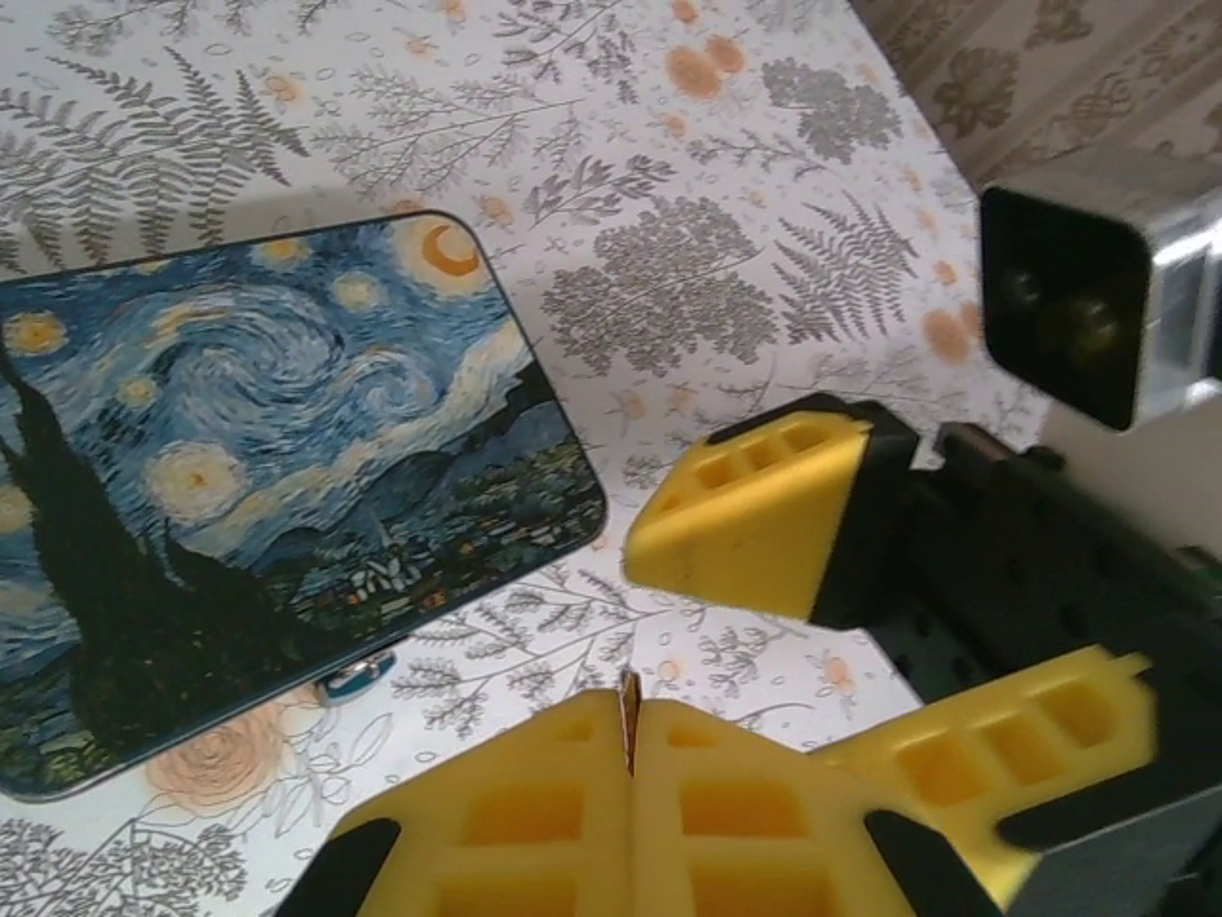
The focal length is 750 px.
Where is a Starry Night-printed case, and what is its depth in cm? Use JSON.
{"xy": [287, 447], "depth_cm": 21.1}
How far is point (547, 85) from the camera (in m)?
0.41
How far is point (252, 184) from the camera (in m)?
0.31
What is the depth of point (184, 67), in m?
0.32
